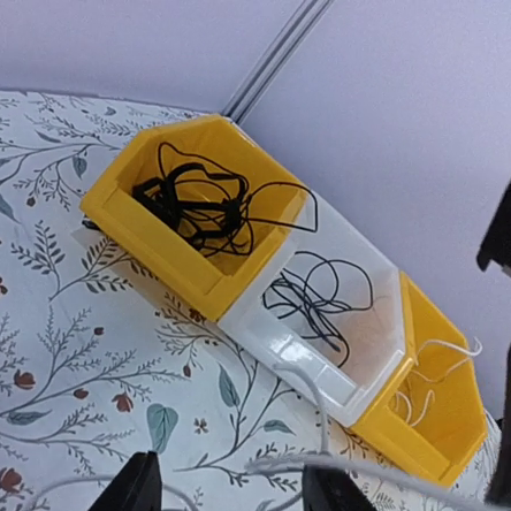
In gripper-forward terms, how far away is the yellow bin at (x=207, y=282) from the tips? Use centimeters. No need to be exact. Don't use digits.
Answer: sixteen centimetres
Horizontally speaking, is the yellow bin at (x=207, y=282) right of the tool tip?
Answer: no
